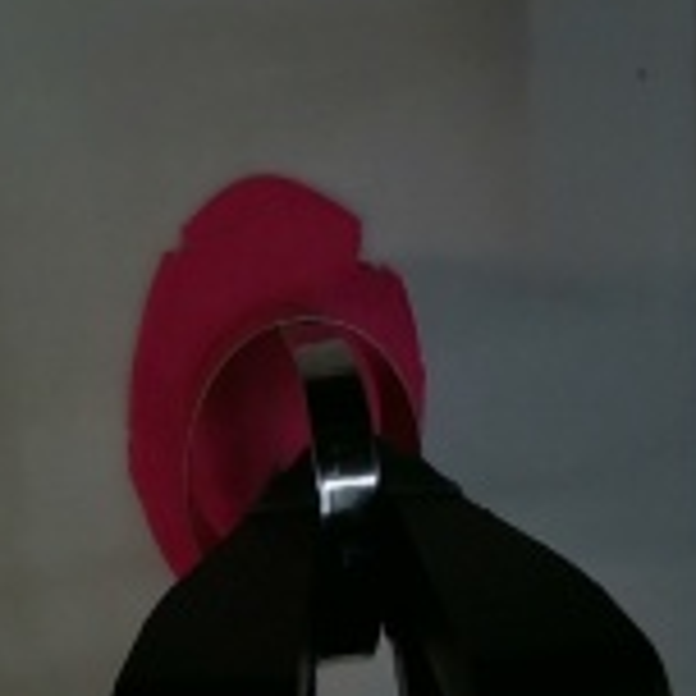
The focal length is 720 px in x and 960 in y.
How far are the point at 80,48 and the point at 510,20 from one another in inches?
5.36

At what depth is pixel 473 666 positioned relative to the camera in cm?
7.4

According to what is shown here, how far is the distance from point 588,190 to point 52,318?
7.02 inches

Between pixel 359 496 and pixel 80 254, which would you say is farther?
pixel 80 254

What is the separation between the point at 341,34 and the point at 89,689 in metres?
0.176

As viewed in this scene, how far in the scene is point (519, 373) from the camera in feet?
0.811

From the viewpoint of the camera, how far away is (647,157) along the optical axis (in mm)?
253

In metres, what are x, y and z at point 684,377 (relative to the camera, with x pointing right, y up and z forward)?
(0.117, -0.008, 0.256)

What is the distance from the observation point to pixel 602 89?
249mm

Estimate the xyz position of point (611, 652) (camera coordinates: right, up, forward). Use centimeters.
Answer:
(2.7, -2.4, 7.5)

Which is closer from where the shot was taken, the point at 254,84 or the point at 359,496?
the point at 359,496

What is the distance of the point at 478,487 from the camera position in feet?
0.805

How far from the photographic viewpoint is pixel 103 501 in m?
0.220

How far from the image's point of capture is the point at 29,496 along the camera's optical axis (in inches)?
8.39

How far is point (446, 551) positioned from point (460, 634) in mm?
18

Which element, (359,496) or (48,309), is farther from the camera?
(48,309)

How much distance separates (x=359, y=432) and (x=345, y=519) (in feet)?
0.033

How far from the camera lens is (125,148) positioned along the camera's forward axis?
214 mm

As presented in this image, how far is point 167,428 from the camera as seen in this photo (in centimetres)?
21.2

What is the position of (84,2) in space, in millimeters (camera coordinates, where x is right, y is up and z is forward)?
(-77, 76, 209)

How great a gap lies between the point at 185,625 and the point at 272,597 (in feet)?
0.038
